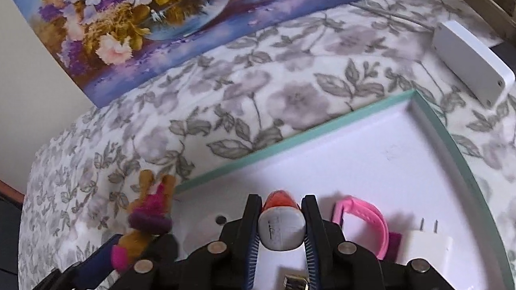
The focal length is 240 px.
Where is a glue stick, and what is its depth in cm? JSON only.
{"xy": [281, 224], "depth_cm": 9.8}
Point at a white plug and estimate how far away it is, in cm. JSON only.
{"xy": [430, 245], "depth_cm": 13.4}
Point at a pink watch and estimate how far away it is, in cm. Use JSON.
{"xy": [365, 215], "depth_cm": 19.1}
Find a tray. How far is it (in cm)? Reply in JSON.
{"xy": [468, 171], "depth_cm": 16.1}
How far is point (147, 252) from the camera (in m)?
0.113
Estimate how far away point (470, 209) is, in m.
0.162
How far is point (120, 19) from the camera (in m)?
0.315
